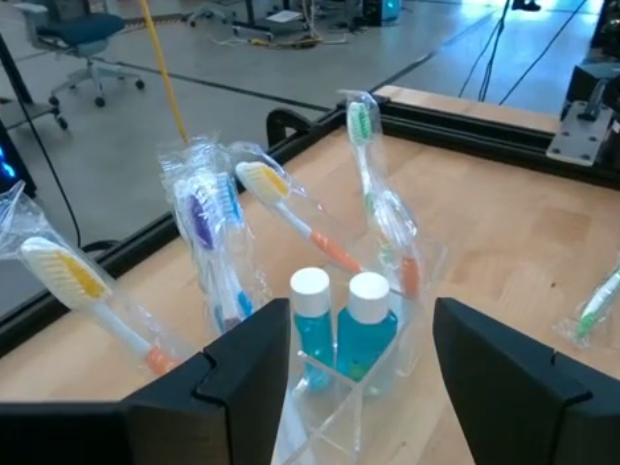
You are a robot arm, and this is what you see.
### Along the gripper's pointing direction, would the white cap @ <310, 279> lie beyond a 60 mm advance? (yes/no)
Yes.

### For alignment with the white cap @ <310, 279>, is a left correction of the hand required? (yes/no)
Yes.

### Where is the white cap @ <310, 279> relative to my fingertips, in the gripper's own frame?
17 mm to the left / 50 mm down / 124 mm forward.

